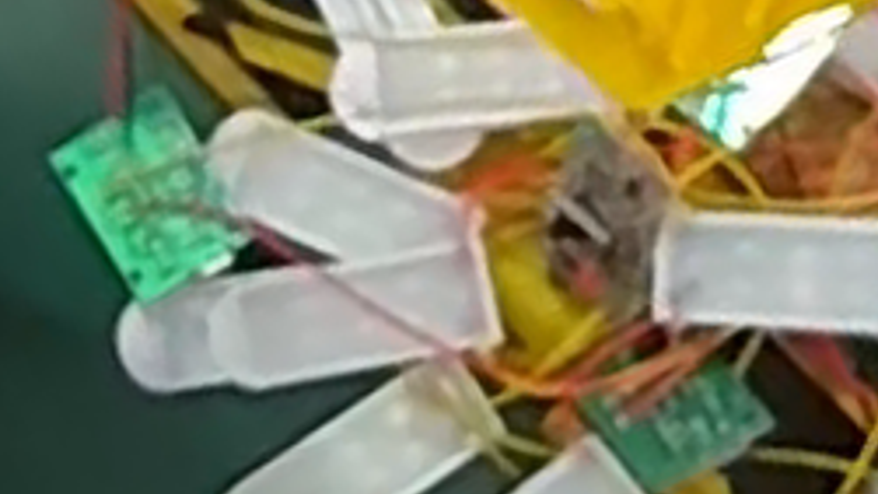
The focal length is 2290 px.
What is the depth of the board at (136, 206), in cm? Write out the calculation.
Opposite edges: (103, 117), (206, 276)
True span ≈ 3.7 cm
Span in the image = √((206 - 103)² + (276 - 117)²) = 189 px
Distance = focal length · true span / span in the image = 2290 · 3.7 / 189 = 44.8 cm
